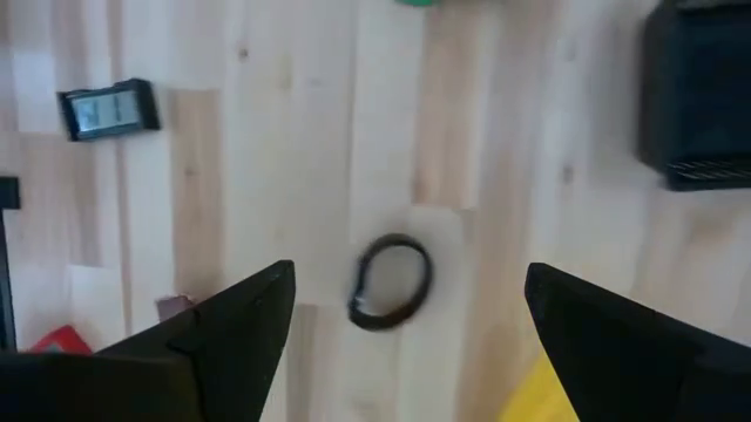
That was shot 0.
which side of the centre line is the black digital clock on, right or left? Left
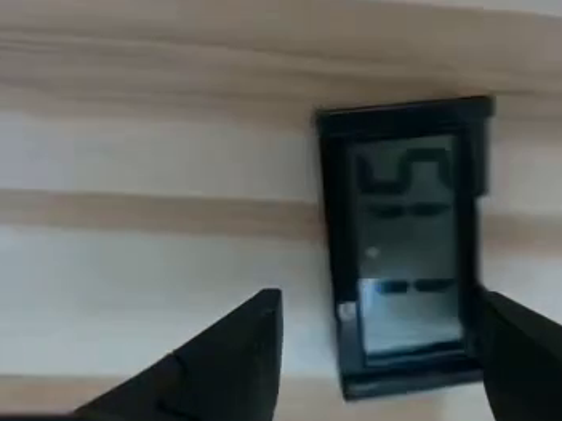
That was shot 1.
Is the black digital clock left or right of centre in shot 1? Right
